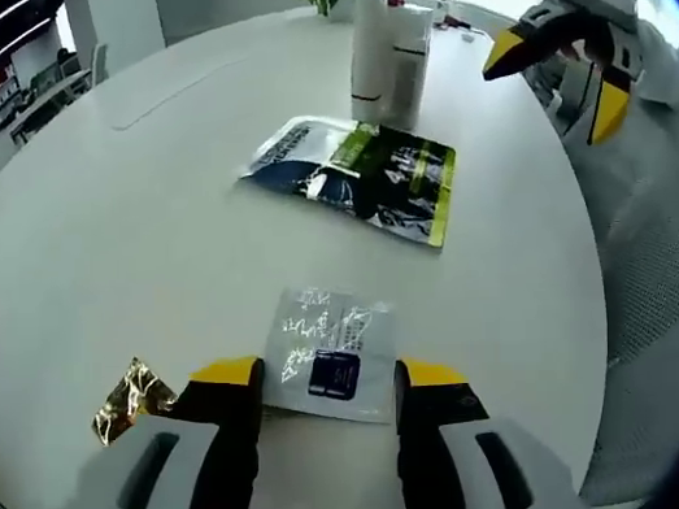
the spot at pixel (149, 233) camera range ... 16.7 centimetres.
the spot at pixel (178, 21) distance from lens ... 188.1 centimetres.
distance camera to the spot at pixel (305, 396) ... 11.7 centimetres.
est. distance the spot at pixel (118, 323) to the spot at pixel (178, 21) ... 362.6 centimetres.
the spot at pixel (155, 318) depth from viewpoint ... 13.3 centimetres.
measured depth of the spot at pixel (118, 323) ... 12.8 centimetres.
